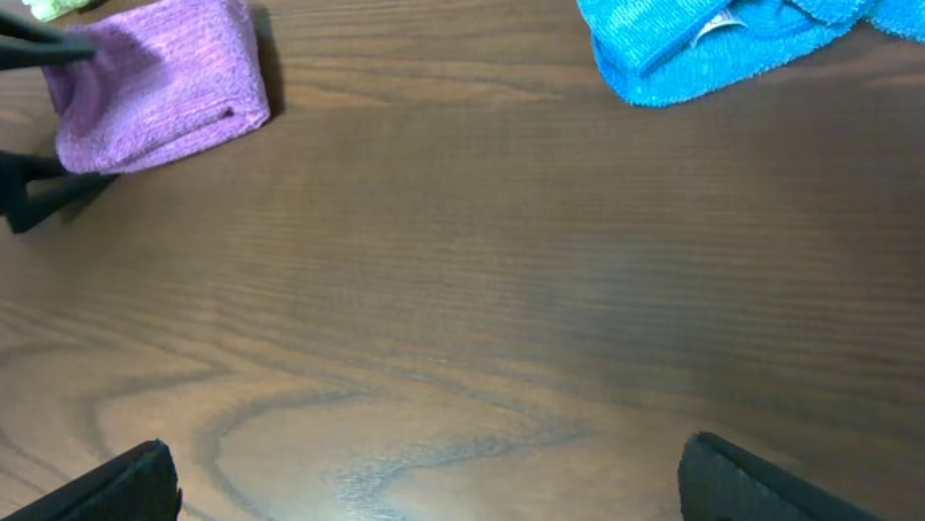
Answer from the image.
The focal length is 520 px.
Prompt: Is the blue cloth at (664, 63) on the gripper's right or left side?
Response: right

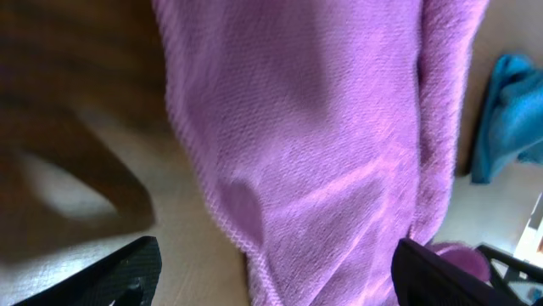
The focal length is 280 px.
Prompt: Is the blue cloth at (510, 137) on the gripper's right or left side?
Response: right

